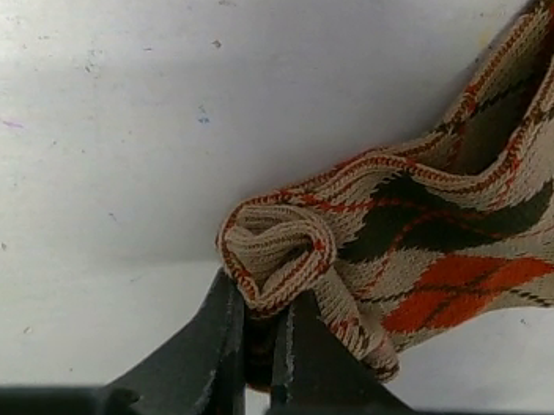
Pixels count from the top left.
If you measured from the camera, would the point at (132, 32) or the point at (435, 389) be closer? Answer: point at (132, 32)
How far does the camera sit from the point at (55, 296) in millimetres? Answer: 152
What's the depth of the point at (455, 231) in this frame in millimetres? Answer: 154
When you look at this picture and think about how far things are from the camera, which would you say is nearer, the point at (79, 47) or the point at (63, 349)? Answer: point at (79, 47)
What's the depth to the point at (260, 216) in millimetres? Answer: 143
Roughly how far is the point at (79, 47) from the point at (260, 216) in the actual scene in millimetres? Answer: 53
